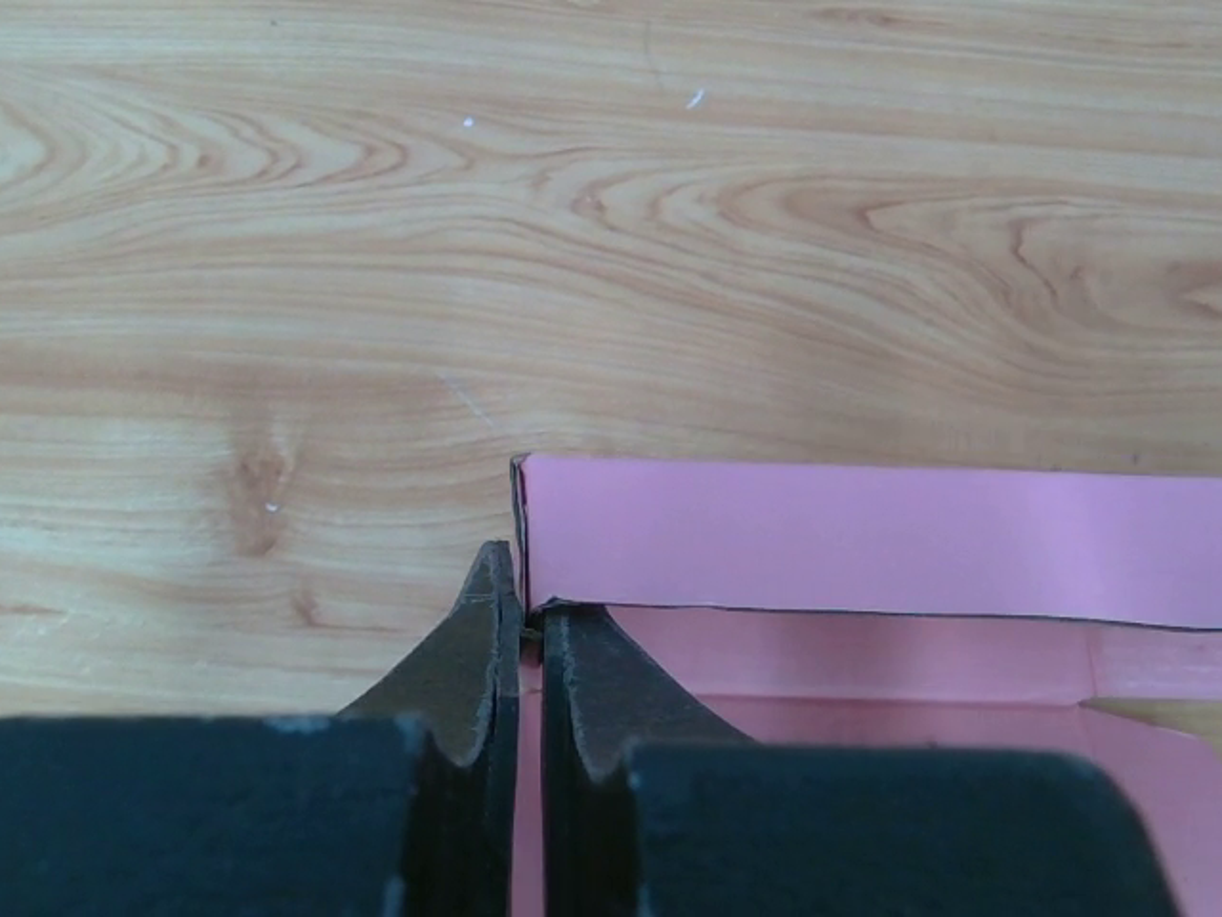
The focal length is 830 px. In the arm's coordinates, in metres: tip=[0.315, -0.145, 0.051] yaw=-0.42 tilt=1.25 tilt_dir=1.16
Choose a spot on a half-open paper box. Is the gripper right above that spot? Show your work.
Half-open paper box: at (1011, 593)
Where the gripper would land: (532, 562)
Error right in the picture ≈ 0.063 m
Error up in the picture ≈ -0.014 m
Picture right, in the arm's axes = (cos(yaw), sin(yaw)) = (cos(-0.42), sin(-0.42)) = (0.913, -0.408)
Picture up, in the arm's axes = (-sin(yaw), cos(yaw)) = (0.408, 0.913)
Move = error right · picture right + error up · picture up = 0.063 · (0.913, -0.408) + (-0.014) · (0.408, 0.913) = (0.052, -0.038) m
New position = tip + move = (0.315, -0.145) + (0.052, -0.038) = (0.367, -0.183) m
Distance to move = √(0.052² + (-0.038)²) = 0.064 m
Lined up (within 0.02 m)? 0.064 ≥ 0.02, so no
